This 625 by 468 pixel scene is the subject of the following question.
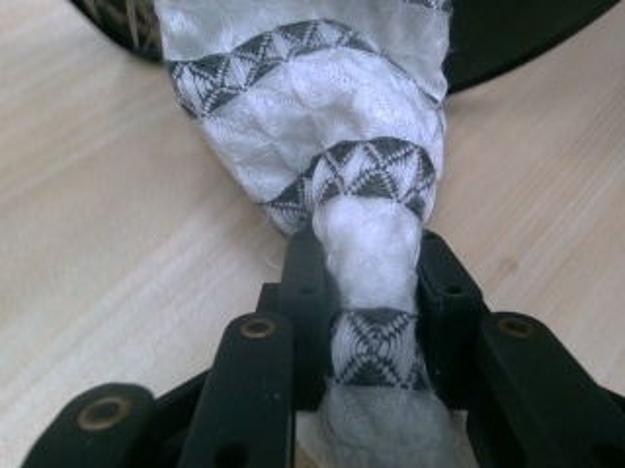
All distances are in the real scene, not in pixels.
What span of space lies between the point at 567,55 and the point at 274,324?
176mm

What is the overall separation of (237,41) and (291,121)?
0.065ft

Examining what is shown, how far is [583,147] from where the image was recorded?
156mm

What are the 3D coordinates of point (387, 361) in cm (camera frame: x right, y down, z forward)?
(1.1, 1.9, 6.2)

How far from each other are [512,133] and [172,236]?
0.123 m

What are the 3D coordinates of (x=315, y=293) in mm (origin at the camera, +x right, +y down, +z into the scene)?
(0, 9, 66)

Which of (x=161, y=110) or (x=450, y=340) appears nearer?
(x=450, y=340)

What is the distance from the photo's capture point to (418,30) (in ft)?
0.280

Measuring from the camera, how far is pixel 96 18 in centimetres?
13.5

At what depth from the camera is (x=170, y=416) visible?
6.4 centimetres

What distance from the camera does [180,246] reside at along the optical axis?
0.123 meters

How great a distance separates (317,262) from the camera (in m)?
0.073

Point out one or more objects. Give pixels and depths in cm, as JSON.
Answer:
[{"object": "cloth", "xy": [336, 147], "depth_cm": 7.9}]

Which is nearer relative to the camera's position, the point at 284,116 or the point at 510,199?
the point at 284,116

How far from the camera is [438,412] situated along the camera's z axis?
7.0 cm

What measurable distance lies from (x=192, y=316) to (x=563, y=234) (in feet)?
0.403

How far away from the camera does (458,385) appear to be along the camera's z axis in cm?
7.3
